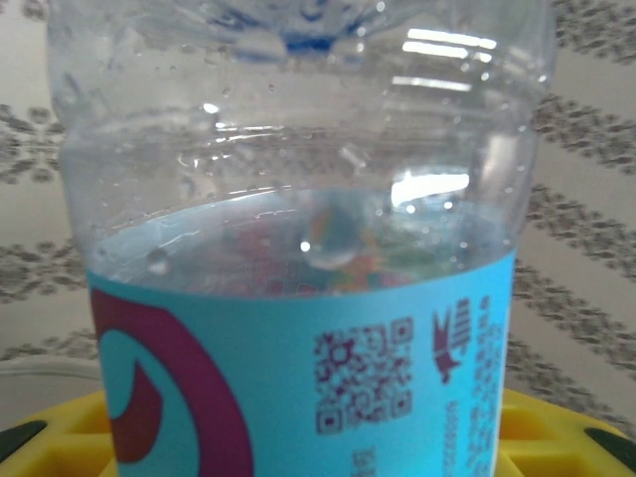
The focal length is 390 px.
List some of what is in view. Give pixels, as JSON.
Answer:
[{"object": "blue-labelled bottle", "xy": [297, 328]}]

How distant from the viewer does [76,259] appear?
0.417 metres

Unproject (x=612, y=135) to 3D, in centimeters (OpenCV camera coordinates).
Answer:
(45.4, -16.0, 58.2)

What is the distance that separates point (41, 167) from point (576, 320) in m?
0.781

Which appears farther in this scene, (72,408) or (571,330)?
(571,330)

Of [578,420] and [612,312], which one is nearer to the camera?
[578,420]

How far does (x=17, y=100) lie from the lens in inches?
12.24

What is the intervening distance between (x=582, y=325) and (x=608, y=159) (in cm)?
27.2

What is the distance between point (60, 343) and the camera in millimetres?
459

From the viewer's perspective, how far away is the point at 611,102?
1.888ft

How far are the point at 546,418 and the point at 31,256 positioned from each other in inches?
17.76

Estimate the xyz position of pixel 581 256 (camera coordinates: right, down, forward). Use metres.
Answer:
(0.444, 0.025, 0.635)

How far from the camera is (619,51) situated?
0.560m

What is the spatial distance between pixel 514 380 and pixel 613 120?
0.480 metres

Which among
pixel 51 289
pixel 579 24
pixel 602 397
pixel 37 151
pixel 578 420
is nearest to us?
pixel 578 420

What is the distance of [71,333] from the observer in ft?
1.512

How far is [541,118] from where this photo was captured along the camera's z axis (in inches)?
25.48

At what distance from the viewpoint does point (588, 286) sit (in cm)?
63.4
